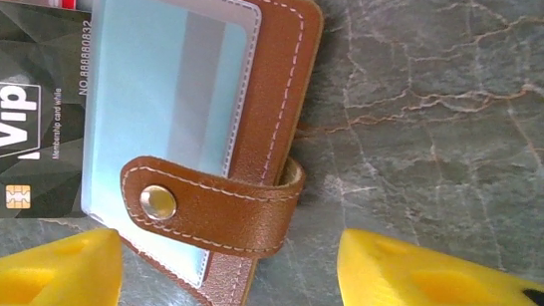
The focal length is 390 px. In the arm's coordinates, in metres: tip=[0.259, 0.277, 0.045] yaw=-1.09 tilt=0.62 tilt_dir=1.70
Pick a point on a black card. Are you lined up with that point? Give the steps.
Black card: at (6, 115)
Going straight down, the gripper lands at: (237, 241)
Offset right in the image ≈ -0.090 m
Offset up in the image ≈ 0.019 m
Image right, in the arm's axes = (cos(yaw), sin(yaw)) = (cos(-1.09), sin(-1.09)) = (0.462, -0.887)
Image up, in the arm's axes = (-sin(yaw), cos(yaw)) = (0.887, 0.462)
Move = offset right * image right + offset up * image up = -0.090 * (0.462, -0.887) + 0.019 * (0.887, 0.462) = (-0.025, 0.089) m
Target = tip + move = (0.259, 0.277) + (-0.025, 0.089) = (0.234, 0.366) m
Length of the move = sqrt((-0.025)^2 + 0.089^2) = 0.092 m
Lined up (within 0.02 m)? 0.092 >= 0.02, so no
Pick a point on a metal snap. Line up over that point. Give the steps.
Metal snap: at (157, 202)
Going straight down, the gripper lands at: (237, 241)
Offset right in the image ≈ -0.018 m
Offset up in the image ≈ 0.009 m
Image right, in the arm's axes = (cos(yaw), sin(yaw)) = (cos(-1.09), sin(-1.09)) = (0.462, -0.887)
Image up, in the arm's axes = (-sin(yaw), cos(yaw)) = (0.887, 0.462)
Move = offset right * image right + offset up * image up = -0.018 * (0.462, -0.887) + 0.009 * (0.887, 0.462) = (0.000, 0.020) m
Target = tip + move = (0.259, 0.277) + (0.000, 0.020) = (0.259, 0.297) m
Length of the move = sqrt(0.000^2 + 0.020^2) = 0.02000 m
Already lined up (within 0.02 m)? 0.02000 >= 0.02, so no
